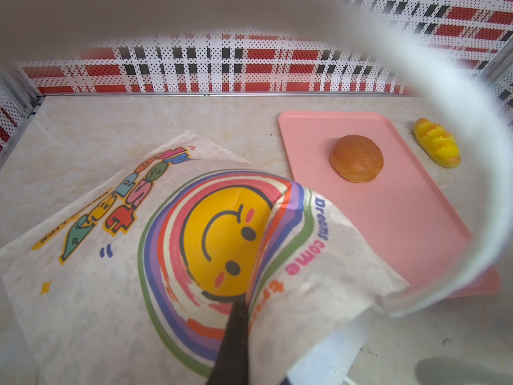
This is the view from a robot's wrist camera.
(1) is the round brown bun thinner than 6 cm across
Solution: no
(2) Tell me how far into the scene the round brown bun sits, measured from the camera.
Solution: That's 37.8 cm.
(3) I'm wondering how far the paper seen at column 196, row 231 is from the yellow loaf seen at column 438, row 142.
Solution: approx 54.3 cm
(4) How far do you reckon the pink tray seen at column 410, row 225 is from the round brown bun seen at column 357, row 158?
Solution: They're about 13.3 cm apart.
